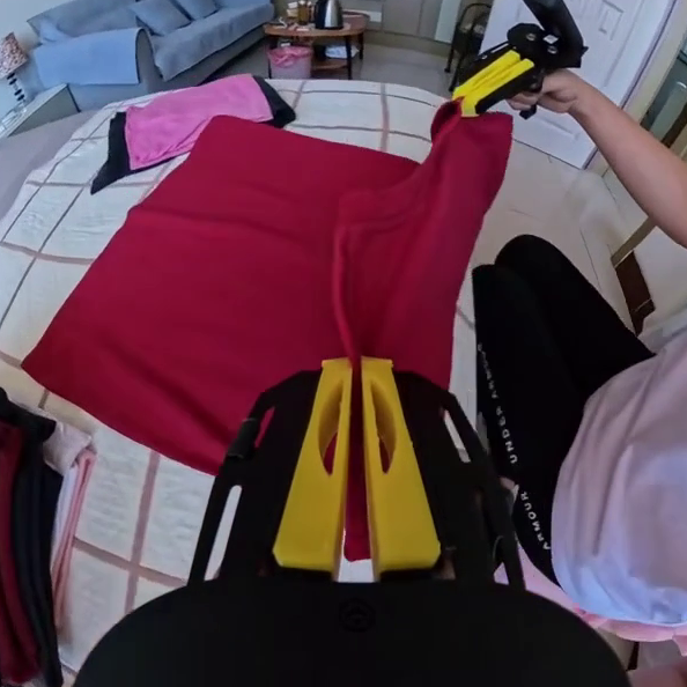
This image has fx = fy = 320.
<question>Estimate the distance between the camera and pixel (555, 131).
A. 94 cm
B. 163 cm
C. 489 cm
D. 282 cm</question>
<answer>B.</answer>
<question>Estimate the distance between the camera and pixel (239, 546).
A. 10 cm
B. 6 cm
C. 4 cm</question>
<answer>B.</answer>
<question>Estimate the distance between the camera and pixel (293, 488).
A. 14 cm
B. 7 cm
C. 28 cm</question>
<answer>B.</answer>
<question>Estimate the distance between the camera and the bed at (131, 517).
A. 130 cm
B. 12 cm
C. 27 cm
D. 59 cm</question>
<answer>C.</answer>
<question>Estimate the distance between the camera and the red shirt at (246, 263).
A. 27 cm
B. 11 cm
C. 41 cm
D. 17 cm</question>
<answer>C.</answer>
